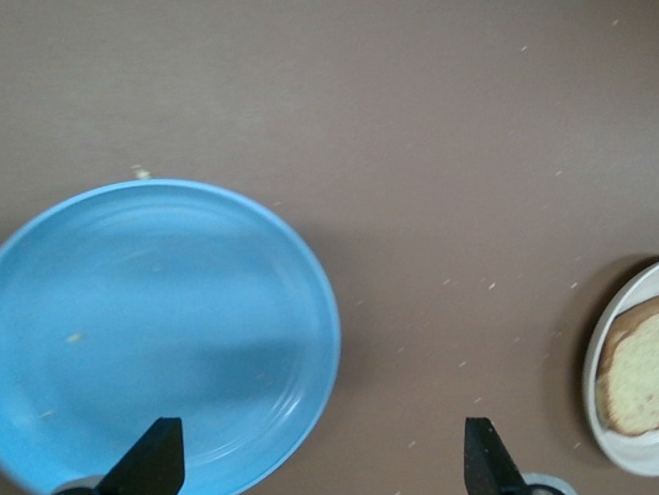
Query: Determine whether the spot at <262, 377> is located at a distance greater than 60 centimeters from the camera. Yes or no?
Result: No.
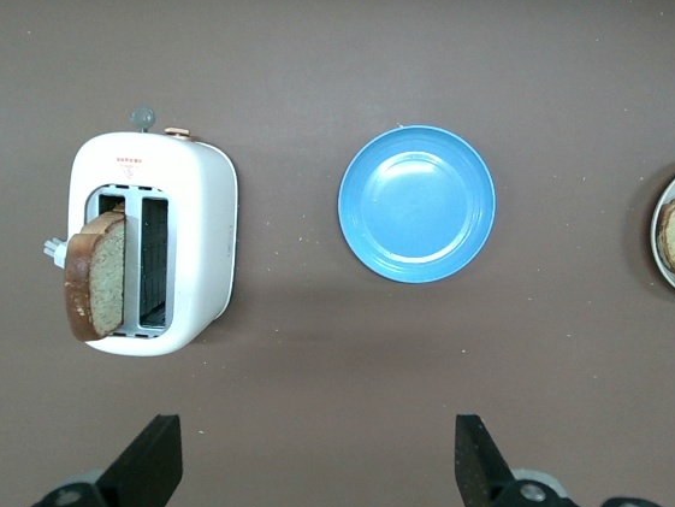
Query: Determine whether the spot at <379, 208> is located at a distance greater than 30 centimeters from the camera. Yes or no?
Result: Yes.
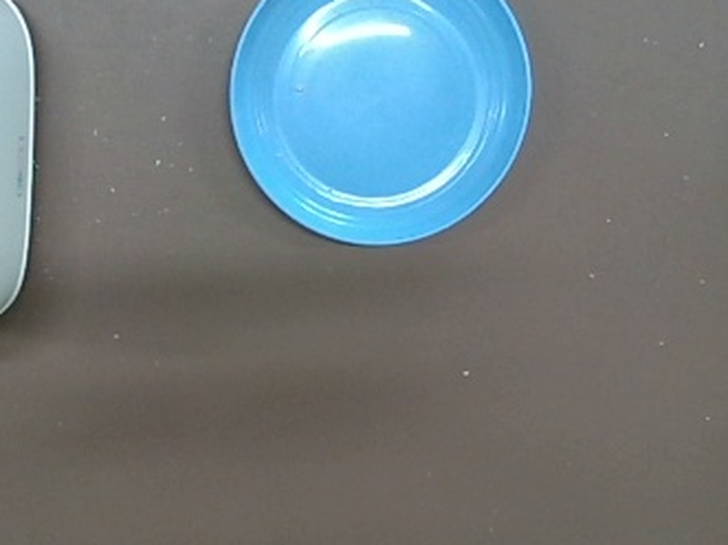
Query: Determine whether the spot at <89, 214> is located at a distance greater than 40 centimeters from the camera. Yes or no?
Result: Yes.
